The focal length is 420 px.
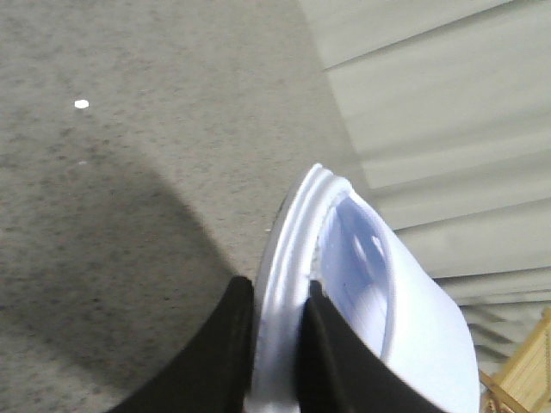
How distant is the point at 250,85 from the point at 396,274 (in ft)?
0.88

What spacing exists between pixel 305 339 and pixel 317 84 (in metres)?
0.49

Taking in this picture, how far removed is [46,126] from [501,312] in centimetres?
110.8

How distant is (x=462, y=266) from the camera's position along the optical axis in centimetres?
89.6

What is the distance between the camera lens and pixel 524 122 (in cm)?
62.1

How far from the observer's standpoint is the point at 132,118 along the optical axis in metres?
0.23

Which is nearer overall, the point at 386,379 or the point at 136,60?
the point at 386,379

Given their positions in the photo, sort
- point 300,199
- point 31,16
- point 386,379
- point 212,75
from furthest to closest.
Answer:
point 212,75, point 31,16, point 300,199, point 386,379

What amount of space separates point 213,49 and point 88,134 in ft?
0.49

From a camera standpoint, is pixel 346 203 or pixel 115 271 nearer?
pixel 346 203

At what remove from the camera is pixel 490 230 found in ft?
2.66

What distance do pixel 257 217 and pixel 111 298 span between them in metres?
0.16

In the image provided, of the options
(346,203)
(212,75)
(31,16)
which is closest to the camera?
(346,203)

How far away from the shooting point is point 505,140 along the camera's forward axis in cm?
63.7

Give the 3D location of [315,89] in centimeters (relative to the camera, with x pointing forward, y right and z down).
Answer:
(54.2, 5.0, -12.8)

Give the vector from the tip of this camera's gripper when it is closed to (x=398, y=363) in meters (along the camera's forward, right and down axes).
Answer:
(0.007, 0.036, 0.017)

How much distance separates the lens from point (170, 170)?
25.7cm

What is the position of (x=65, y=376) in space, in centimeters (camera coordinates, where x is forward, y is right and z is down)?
(17.5, -8.6, 7.7)

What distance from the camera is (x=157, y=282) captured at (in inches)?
9.10

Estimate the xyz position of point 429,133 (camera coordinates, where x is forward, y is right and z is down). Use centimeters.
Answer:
(66.5, 23.9, -8.7)

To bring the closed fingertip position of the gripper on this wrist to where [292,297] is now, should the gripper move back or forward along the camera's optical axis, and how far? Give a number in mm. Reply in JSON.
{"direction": "back", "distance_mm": 22}

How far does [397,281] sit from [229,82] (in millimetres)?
244

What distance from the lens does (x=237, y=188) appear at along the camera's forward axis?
0.33 m

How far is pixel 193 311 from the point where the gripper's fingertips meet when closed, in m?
0.15

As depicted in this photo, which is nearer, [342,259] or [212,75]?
[342,259]

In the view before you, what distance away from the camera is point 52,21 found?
0.641 feet

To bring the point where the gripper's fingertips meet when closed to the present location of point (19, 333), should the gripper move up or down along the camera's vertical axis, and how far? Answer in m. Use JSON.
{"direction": "down", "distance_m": 0.021}
